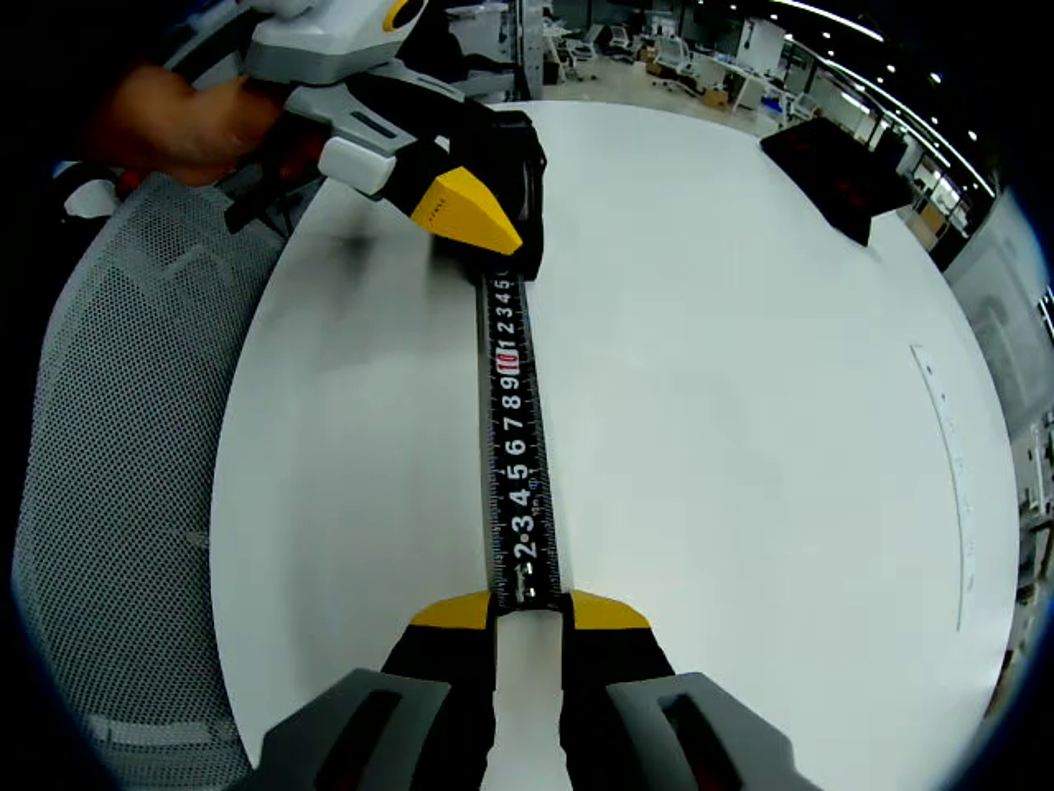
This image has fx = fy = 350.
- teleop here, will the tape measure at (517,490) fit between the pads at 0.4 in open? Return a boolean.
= False
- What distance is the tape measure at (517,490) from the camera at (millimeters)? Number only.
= 123
